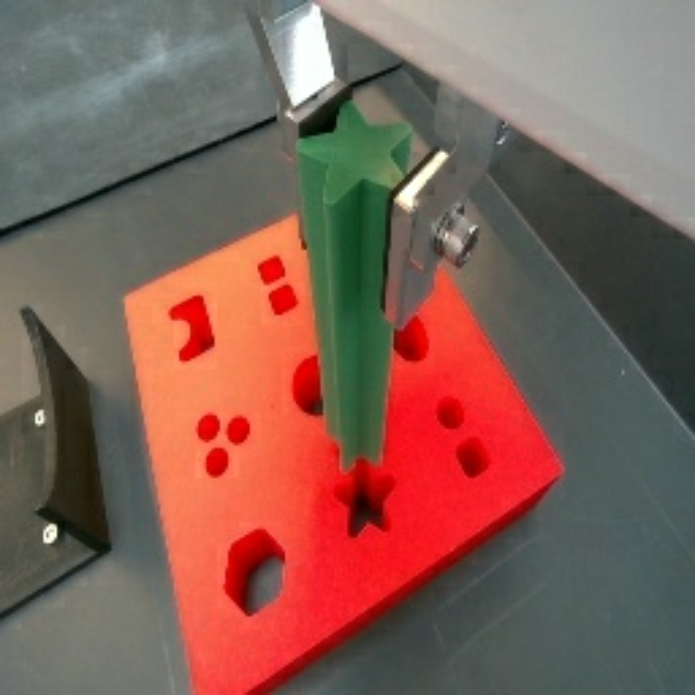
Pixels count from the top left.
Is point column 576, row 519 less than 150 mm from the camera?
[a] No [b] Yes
a
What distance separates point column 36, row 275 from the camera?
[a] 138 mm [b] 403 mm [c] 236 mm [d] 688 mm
b
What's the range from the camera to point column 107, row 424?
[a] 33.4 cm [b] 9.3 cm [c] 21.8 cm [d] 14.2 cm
a
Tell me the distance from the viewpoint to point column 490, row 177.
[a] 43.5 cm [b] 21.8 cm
a
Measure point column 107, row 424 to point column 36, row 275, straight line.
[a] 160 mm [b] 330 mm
a
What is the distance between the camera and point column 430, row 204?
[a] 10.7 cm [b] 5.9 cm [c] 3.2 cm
a
